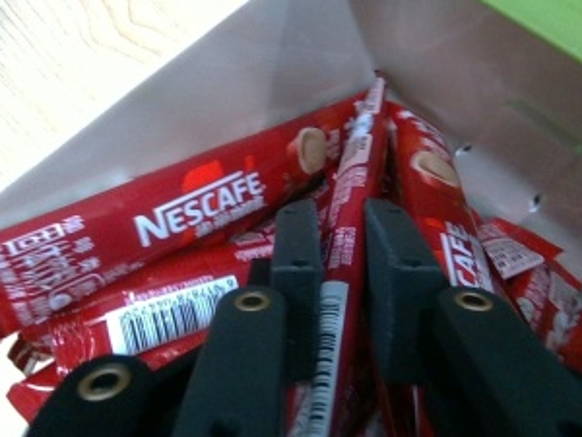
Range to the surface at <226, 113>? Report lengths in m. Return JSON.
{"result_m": 0.115}
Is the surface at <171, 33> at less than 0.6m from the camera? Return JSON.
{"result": true}
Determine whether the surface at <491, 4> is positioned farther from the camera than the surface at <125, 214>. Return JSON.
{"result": false}
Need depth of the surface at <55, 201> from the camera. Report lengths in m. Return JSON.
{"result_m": 0.092}
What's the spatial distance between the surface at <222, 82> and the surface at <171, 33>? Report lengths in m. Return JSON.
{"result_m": 0.170}
